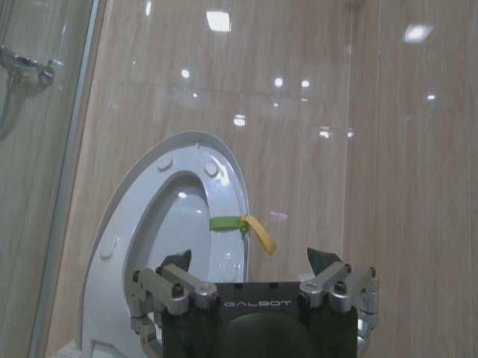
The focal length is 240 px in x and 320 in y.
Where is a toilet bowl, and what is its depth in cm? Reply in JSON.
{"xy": [187, 183], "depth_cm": 63.5}
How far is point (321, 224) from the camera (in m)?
0.871
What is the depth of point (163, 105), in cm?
103.4
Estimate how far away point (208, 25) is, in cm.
105.3
